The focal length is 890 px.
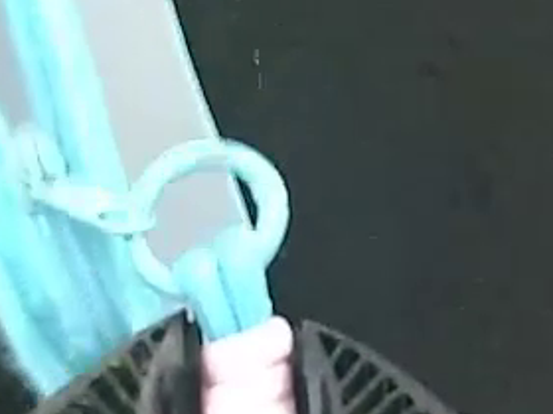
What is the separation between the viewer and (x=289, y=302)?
1.126 ft

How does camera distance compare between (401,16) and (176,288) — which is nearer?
(176,288)

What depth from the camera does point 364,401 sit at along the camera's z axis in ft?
0.37

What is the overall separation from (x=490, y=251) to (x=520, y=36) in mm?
115

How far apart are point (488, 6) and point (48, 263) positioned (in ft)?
1.07

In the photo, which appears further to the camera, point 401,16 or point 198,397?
point 401,16

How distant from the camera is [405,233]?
1.222 ft

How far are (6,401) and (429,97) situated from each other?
8.59 inches

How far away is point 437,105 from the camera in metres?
0.40

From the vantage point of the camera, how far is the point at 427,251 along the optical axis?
37.4 centimetres

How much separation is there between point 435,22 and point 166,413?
1.077 ft

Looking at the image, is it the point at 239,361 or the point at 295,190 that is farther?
the point at 295,190

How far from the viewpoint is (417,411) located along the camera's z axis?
0.11m

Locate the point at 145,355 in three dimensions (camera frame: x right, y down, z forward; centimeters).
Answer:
(-1.8, 2.0, 12.2)

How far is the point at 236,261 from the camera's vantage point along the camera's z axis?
0.13 meters

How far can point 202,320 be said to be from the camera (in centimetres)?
13.4

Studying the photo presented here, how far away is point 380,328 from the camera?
35.4cm

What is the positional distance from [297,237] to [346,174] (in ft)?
0.12

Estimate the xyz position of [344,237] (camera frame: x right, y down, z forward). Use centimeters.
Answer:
(2.8, 1.2, 36.1)

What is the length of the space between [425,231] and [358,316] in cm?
5.1

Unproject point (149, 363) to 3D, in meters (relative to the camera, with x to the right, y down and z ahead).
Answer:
(-0.017, 0.021, 0.120)
